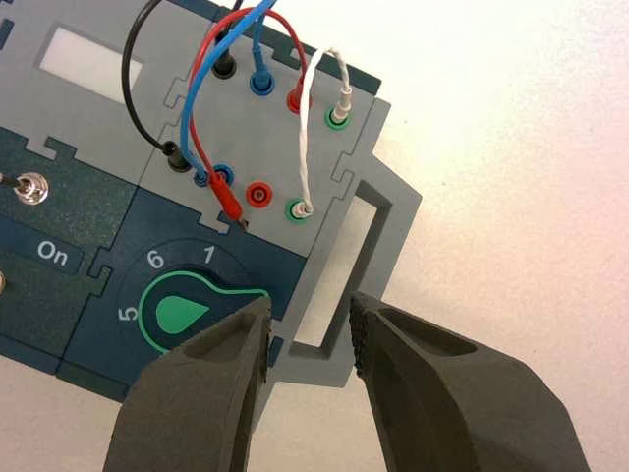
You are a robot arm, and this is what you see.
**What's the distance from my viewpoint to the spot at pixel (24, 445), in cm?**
27.3 centimetres

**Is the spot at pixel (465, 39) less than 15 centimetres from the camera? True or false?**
False

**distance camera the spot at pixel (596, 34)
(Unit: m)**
0.348 metres

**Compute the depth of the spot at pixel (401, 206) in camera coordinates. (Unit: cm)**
23.8 centimetres

